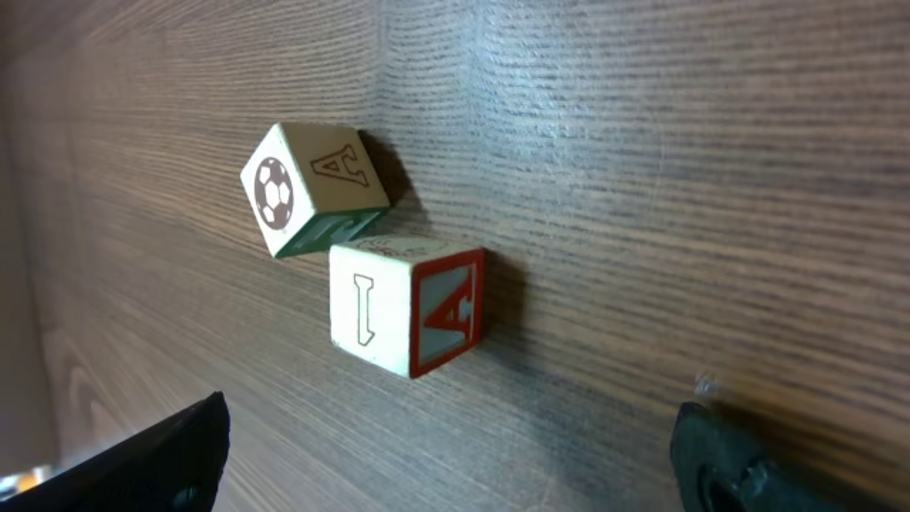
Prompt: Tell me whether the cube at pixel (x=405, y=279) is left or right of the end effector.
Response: left

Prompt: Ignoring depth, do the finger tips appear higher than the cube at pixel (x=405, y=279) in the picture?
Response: no

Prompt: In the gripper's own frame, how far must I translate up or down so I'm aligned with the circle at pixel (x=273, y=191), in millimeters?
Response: up 32 millimeters

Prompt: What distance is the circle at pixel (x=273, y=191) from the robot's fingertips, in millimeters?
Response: 85 millimeters

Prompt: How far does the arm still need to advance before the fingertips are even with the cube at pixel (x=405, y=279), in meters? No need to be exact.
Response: 0.02 meters

